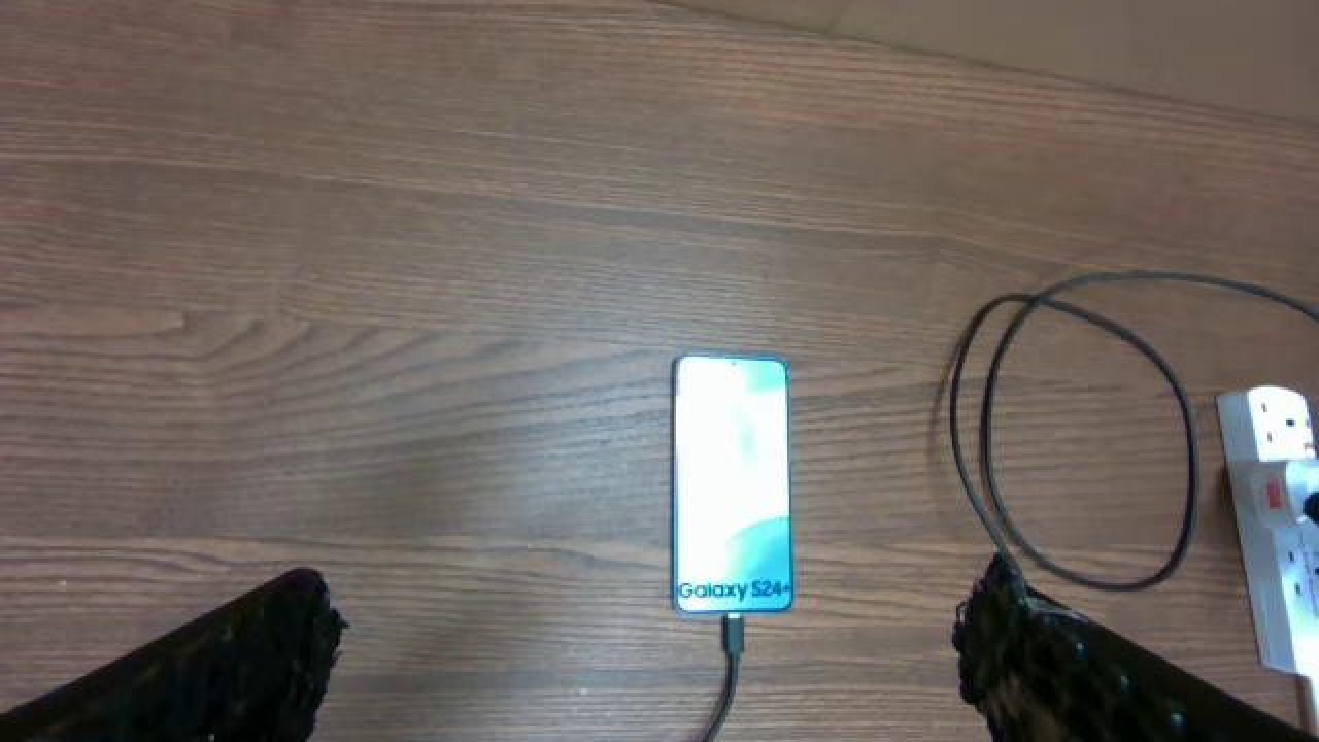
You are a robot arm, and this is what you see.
Lengthwise, the phone comes in at around 15.5 centimetres.
The picture puts the phone at a depth of 42.5 centimetres.
From the image, the width of the phone is estimated at 7.4 centimetres.
